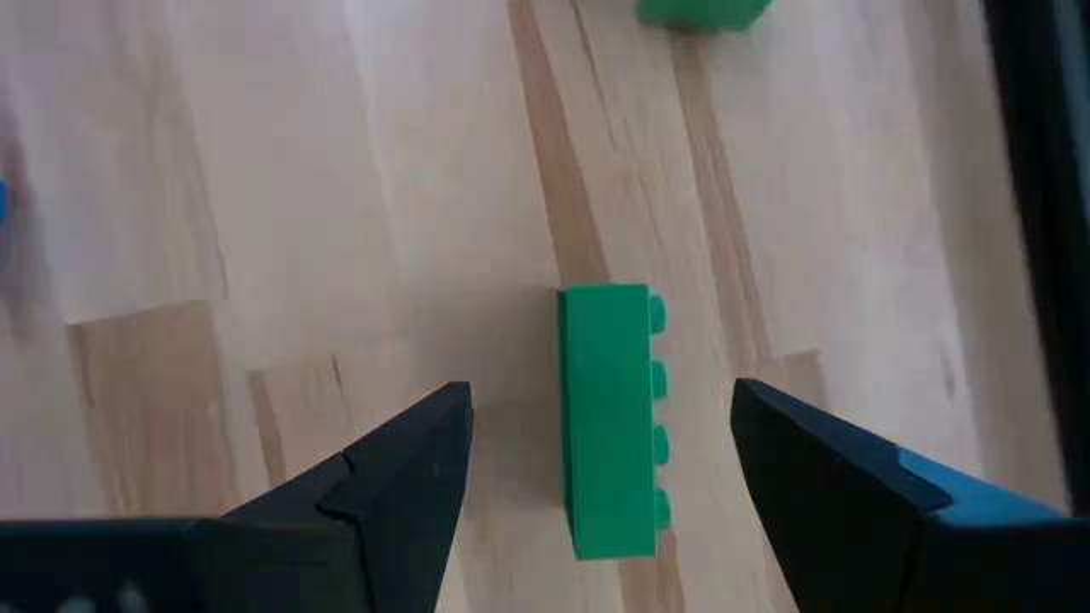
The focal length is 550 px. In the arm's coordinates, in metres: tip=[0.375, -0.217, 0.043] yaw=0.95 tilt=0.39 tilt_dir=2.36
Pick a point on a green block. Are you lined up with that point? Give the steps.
Green block: at (610, 314)
Spot straight below the gripper: (596, 390)
Error right in the picture ≈ 0.003 m
Error up in the picture ≈ 0.017 m
Picture right, in the arm's axes = (cos(yaw), sin(yaw)) = (cos(0.95), sin(0.95)) = (0.582, 0.813)
Picture up, in the arm's axes = (-sin(yaw), cos(yaw)) = (-0.813, 0.582)
Move = error right × picture right + error up × picture up = 0.003 × (0.582, 0.813) + 0.017 × (-0.813, 0.582) = (-0.012, 0.012) m
New position = tip + move = (0.375, -0.217) + (-0.012, 0.012) = (0.363, -0.205) m
Length of the move = √((-0.012)² + 0.012²) = 0.017 m
Lined up (within 0.02 m)? 0.017 < 0.02, so yes
